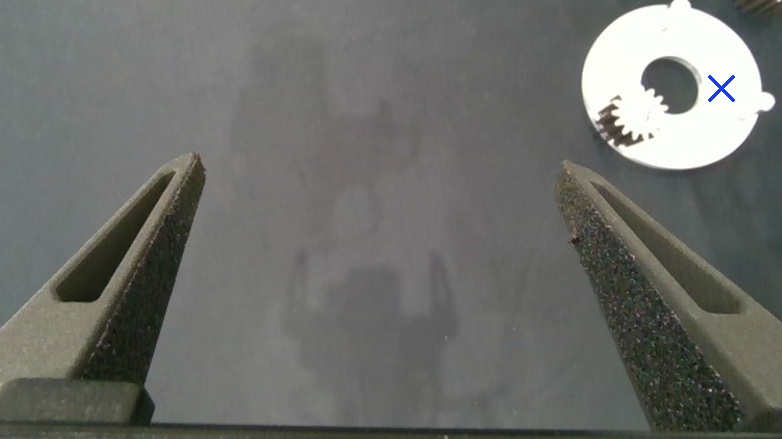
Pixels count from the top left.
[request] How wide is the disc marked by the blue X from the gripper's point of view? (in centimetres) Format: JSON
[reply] {"value_cm": 14.2}
